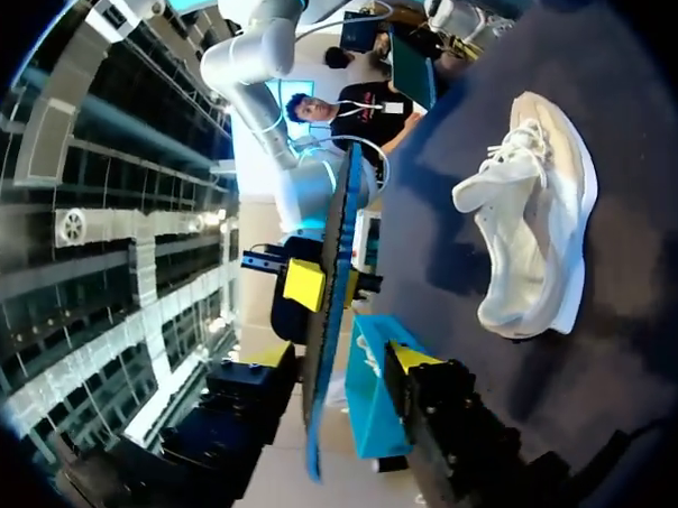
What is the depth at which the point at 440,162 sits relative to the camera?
1.695 ft

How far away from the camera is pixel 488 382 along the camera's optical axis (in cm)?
28.0

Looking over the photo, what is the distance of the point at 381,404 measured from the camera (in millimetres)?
419

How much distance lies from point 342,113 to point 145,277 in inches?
194.79

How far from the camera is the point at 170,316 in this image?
447.5 cm

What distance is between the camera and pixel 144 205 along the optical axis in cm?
375.6

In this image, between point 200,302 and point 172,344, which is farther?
point 200,302

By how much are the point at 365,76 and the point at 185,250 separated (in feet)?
19.254

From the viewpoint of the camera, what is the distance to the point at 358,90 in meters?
1.217

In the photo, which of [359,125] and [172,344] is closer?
[359,125]

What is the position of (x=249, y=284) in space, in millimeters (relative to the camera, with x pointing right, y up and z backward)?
(-1040, -353, -2619)

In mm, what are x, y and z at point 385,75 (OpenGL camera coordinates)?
(378, 1464, -1517)

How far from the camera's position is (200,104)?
4.529 meters

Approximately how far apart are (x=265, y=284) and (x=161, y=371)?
426.6 centimetres

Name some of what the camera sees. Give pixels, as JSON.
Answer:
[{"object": "insole", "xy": [327, 305]}]

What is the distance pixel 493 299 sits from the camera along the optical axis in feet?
0.671

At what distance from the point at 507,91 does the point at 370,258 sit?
5.584ft

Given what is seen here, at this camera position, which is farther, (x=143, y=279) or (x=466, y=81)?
(x=143, y=279)
